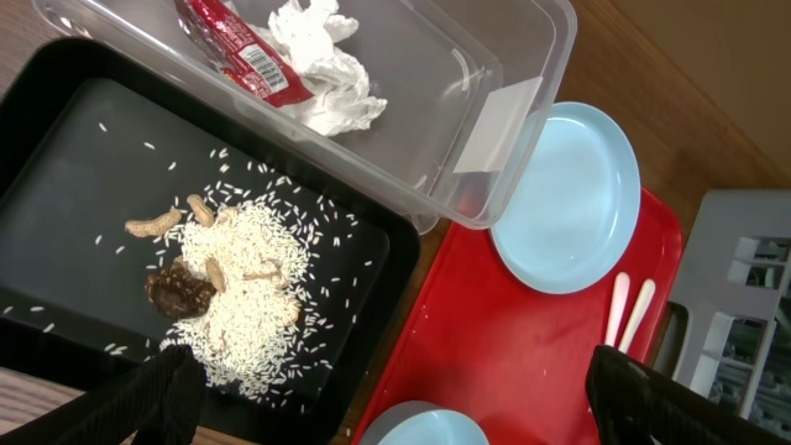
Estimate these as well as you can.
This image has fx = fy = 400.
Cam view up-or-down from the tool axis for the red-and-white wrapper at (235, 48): up
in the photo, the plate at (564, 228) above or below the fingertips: above
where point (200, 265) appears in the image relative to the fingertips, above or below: above
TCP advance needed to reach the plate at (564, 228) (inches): 11.8
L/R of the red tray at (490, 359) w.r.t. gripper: right
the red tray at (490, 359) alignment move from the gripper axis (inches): right 3.6, then down 8.5
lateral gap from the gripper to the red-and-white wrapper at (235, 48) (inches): left 3.9
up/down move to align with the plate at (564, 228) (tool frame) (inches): down 4.5
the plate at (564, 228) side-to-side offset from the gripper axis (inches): right 6.8
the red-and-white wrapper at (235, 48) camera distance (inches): 9.7
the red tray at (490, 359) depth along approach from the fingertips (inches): 8.6
